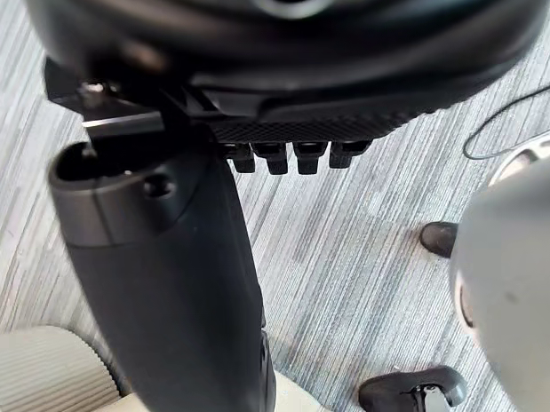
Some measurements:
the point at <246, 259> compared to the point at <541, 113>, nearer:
The point at <246, 259>
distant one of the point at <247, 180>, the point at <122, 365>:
The point at <247, 180>
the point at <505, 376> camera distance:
17.6 cm
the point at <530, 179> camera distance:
17.1 cm
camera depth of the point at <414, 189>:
52.3 cm
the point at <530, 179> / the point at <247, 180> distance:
53.8 cm
